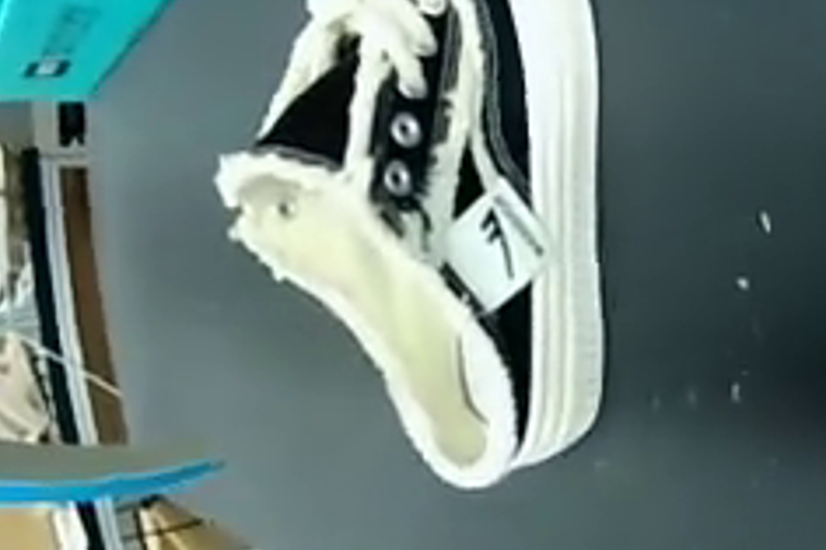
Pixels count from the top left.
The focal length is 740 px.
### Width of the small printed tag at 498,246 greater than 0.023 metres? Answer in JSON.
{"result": true}

